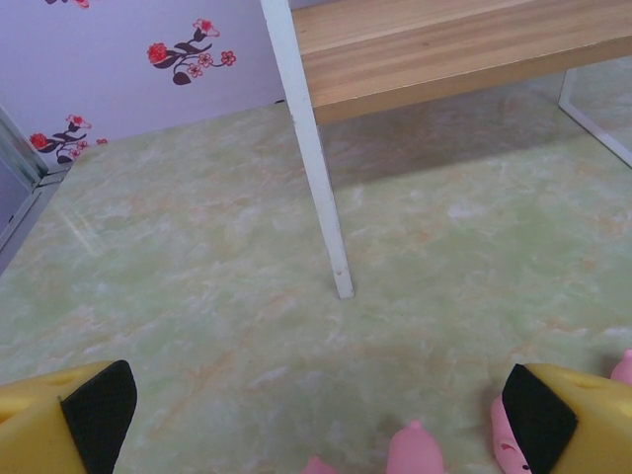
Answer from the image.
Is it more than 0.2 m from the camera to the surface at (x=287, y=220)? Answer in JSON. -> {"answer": true}
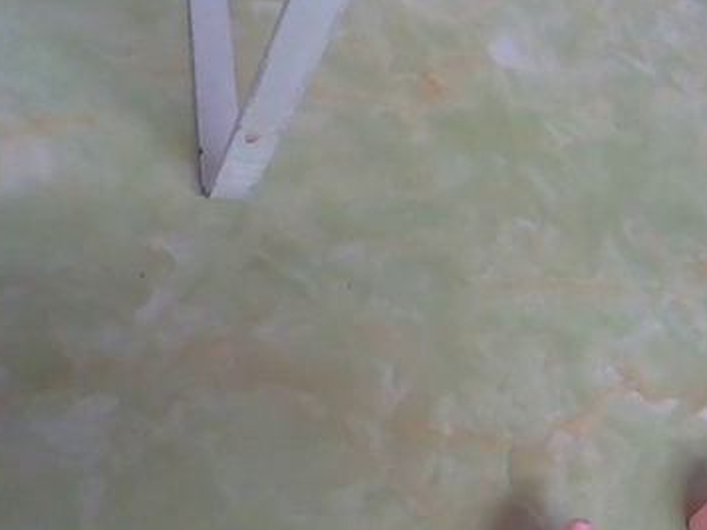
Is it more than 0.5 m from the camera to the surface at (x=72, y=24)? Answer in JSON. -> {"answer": false}
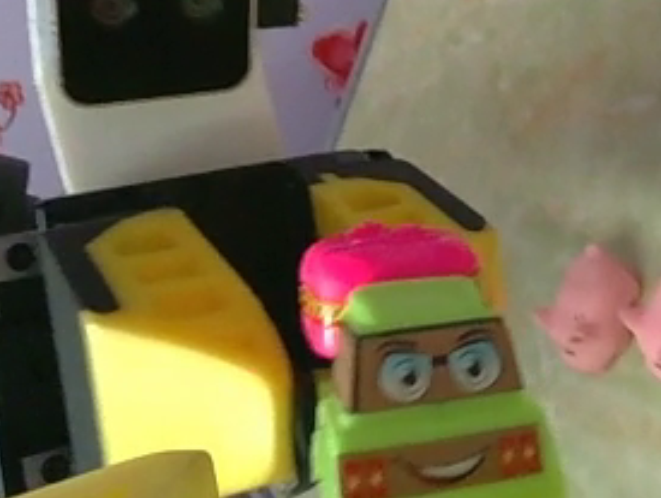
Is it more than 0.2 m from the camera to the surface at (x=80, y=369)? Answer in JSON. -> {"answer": false}
